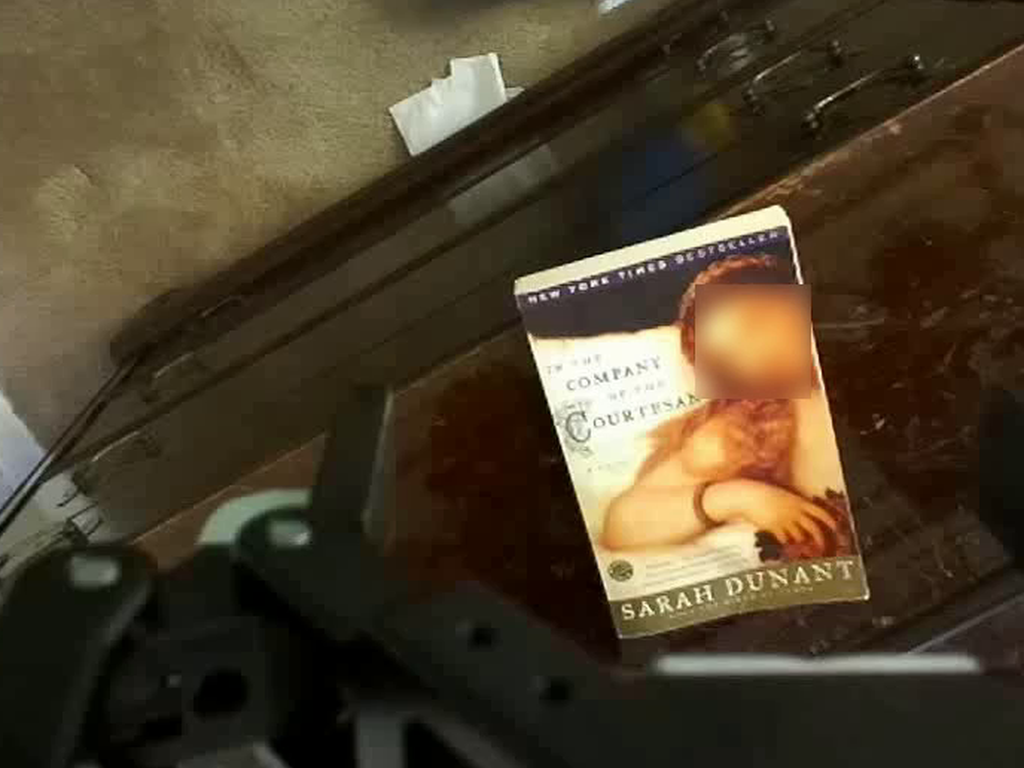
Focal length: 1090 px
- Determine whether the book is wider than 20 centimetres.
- no
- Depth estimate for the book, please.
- 58.8 centimetres
